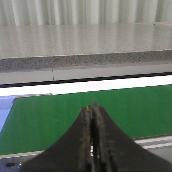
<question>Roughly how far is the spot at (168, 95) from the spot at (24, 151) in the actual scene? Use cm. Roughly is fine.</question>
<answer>29cm</answer>
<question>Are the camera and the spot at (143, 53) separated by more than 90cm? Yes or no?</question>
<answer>No</answer>
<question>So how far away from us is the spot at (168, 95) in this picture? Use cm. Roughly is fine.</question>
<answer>36cm</answer>
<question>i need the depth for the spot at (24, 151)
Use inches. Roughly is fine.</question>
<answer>10in</answer>
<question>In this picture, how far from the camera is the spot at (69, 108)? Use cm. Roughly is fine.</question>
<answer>33cm</answer>
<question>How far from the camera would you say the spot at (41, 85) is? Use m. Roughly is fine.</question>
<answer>0.57m</answer>
